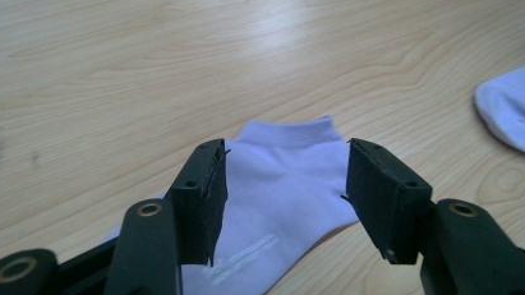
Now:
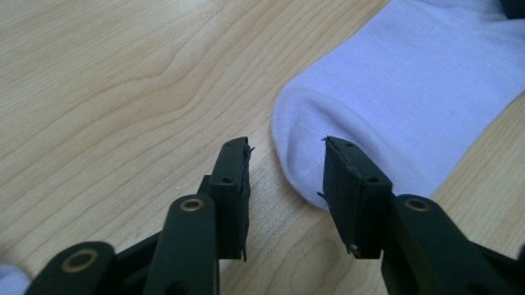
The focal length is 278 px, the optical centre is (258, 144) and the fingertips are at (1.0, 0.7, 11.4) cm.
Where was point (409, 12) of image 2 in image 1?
out of view
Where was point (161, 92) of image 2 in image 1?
[399, 74]
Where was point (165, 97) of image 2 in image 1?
[402, 77]
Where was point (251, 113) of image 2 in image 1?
[458, 95]
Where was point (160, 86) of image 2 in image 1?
[397, 71]
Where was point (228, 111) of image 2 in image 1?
[442, 92]
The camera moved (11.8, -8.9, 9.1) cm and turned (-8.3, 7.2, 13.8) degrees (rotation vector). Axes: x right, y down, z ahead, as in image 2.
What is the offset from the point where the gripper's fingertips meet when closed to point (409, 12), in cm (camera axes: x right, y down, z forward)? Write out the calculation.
Same point in image 1: out of view, so can't triangulate
Depth ≈ 16.7 cm
Right of the camera = (x - centre x) · depth / focal length = (409 - 258) · 16.7 / 278 = 9.1 cm
Down from the camera = (y - centre y) · depth / focal length = (12 - 144) · 16.7 / 278 = -7.9 cm
Offset = (right, down, depth) - fingertips = (9.1, -7.9, 16.7) - (1.0, 0.7, 11.4) = (8.1, -8.6, 5.3) cm
Between the fingers? no
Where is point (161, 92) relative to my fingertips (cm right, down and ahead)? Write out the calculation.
Same point in image 1: (399, 74)
Lens distortion: small
Corrected for the turn = (399, 74) rotated by (8.3, -7.2, -13.8) degrees = (339, 6)
Shift in x = 339 - 161 = 178 px
Pixels from centre = 339 - 258 = 81 px
Depth = (focal length · move right - pixels from centre · move ahead) / shift = (278 · 11.8 - 81 · 9.1) / 178 = (3280.4 - 737.1) / 178 = 2543.3 / 178 = 14.3 cm
Right of the camera = (x - centre x) · depth / focal length = (161 - 258) · 14.3 / 278 = -5.0 cm
Down from the camera = (y - centre y) · depth / focal length = (92 - 144) · 14.3 / 278 = -2.7 cm
Offset = (right, down, depth) - fingertips = (-5.0, -2.7, 14.3) - (1.0, 0.7, 11.4) = (-6.0, -3.4, 2.9) cm
Between the fingers? no
